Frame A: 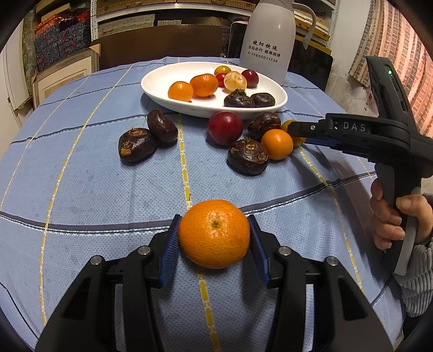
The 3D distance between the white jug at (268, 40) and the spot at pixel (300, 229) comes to 40.8 cm.
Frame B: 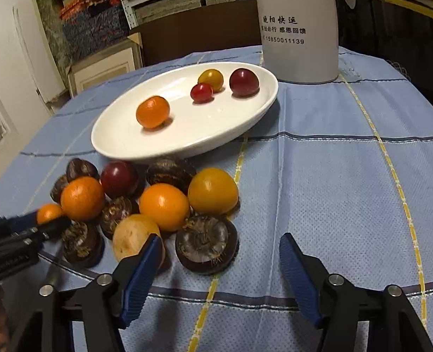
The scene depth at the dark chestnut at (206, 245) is 13.1 cm.
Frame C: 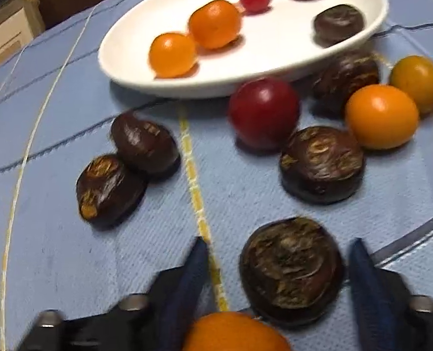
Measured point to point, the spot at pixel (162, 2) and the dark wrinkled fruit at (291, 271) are 31.9 cm apart.
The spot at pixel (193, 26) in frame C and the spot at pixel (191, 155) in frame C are 10.9 cm apart.
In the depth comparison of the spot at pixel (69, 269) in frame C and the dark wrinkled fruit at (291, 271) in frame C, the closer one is the dark wrinkled fruit at (291, 271) in frame C.
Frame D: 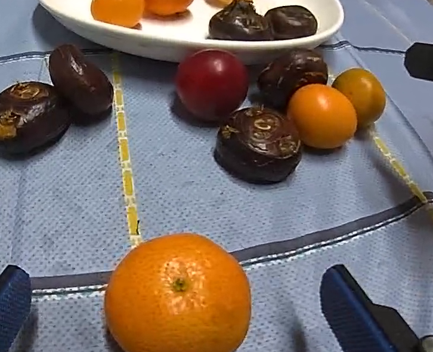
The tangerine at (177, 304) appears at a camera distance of 9.7 cm.
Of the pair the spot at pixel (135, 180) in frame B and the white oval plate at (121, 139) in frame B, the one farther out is the white oval plate at (121, 139) in frame B.
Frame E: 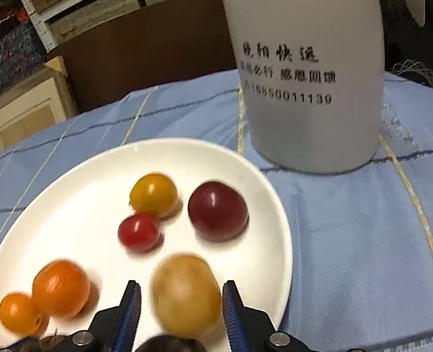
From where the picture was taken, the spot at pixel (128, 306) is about 8.9 cm away.
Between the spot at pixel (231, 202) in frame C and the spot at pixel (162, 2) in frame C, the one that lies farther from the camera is the spot at pixel (162, 2) in frame C.
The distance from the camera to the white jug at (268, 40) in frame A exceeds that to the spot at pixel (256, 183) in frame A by 12.1 cm.
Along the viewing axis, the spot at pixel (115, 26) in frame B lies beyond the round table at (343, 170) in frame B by 85.0 cm.
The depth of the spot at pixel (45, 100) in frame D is 16.0 cm.
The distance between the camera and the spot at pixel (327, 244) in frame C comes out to 10.9 cm.
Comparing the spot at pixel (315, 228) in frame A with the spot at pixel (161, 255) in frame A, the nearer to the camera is the spot at pixel (161, 255) in frame A.
